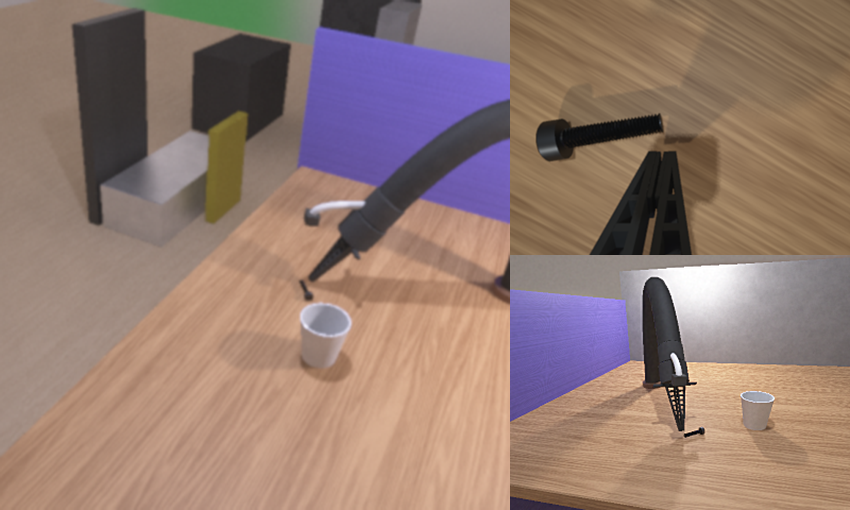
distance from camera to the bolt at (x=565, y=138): 12.4 cm
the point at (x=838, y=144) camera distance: 13.5 cm
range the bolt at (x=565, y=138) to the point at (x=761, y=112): 9.7 cm
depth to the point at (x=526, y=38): 13.9 cm
